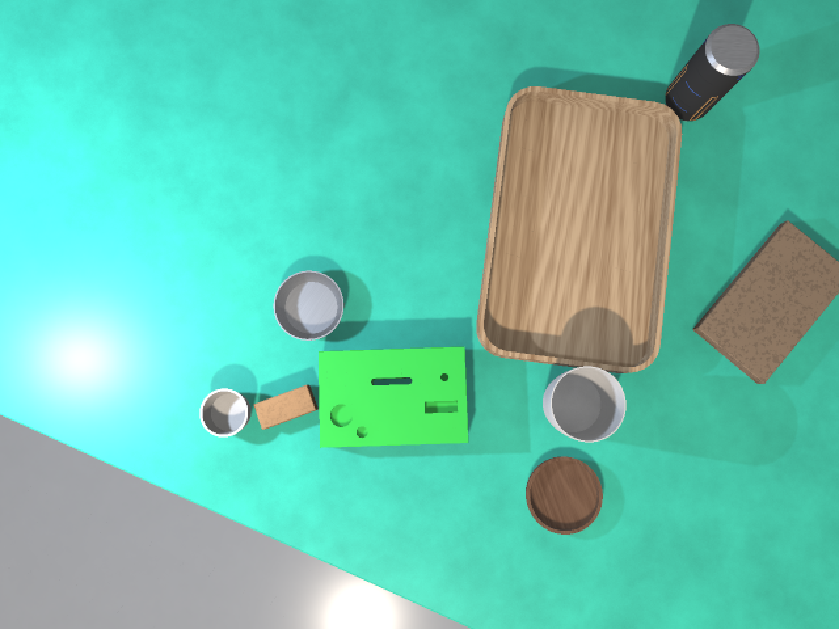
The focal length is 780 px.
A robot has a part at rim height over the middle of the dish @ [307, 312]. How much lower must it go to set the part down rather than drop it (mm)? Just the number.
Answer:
20
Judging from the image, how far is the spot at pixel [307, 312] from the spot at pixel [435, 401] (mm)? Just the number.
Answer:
174
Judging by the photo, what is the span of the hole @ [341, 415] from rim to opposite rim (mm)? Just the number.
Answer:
24
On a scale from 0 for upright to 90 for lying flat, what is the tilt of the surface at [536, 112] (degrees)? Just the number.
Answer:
90
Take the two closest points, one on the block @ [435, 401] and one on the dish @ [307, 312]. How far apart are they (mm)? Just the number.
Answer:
14
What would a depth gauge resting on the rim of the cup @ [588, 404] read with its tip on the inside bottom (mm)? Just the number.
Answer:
80
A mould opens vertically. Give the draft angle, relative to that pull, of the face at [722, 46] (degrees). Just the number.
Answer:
90
